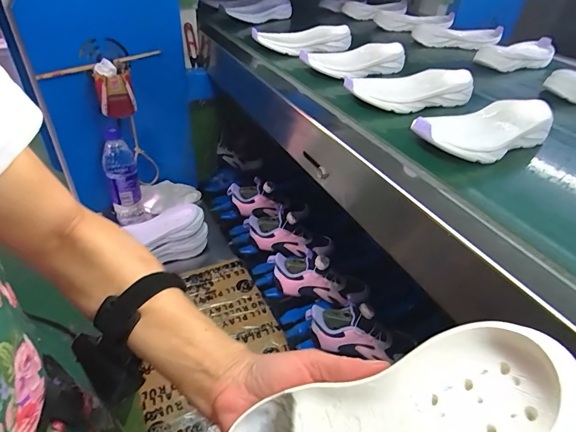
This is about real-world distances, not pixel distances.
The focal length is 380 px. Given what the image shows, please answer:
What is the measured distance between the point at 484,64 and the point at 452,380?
0.689 m

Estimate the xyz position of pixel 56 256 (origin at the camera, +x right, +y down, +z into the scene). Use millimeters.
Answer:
(-203, 36, 330)

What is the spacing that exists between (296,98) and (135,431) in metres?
0.524

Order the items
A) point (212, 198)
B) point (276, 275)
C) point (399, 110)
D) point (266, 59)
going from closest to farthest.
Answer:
point (399, 110)
point (266, 59)
point (276, 275)
point (212, 198)

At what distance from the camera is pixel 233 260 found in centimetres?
79.4

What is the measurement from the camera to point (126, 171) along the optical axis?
2.623 feet

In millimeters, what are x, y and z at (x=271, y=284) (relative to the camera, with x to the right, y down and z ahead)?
(-36, 144, 791)

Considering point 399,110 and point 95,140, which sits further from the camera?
point 95,140

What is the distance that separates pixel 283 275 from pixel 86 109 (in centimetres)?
50.9

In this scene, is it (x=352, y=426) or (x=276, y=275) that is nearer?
(x=352, y=426)

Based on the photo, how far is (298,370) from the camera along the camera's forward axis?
0.267 meters

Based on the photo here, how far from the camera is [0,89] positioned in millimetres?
232

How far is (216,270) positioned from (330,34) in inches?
20.92

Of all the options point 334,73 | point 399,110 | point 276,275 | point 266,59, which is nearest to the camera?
point 399,110

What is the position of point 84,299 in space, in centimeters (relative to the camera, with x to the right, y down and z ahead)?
(-17.7, 7.3, 32.7)

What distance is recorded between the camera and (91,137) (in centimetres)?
76.4

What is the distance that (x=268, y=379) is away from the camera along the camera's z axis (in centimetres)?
27.0

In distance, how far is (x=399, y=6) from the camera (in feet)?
3.416

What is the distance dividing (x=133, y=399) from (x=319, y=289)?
1.199ft

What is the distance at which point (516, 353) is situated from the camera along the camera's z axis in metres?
0.198

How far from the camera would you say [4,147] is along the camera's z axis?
242mm

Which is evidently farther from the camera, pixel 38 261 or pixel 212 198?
pixel 212 198

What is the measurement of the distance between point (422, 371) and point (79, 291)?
283 mm
